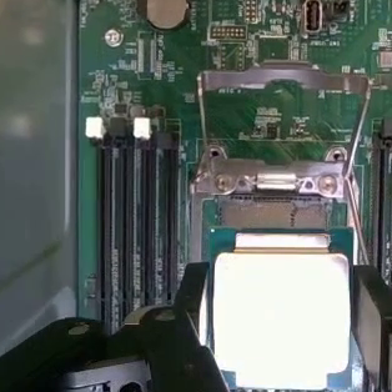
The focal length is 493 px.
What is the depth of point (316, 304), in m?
0.135
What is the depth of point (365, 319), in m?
0.126
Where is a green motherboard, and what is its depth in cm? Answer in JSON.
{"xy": [259, 31], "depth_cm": 22.3}
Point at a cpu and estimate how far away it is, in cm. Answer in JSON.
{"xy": [280, 313], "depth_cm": 13.5}
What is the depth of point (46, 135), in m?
0.201
